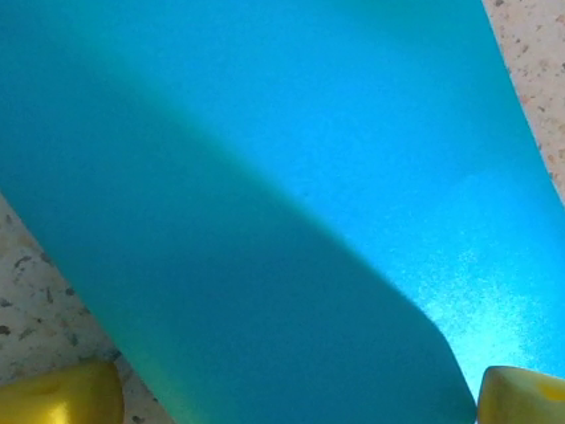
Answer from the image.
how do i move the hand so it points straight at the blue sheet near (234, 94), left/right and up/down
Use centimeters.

left by 1 cm, then up by 5 cm

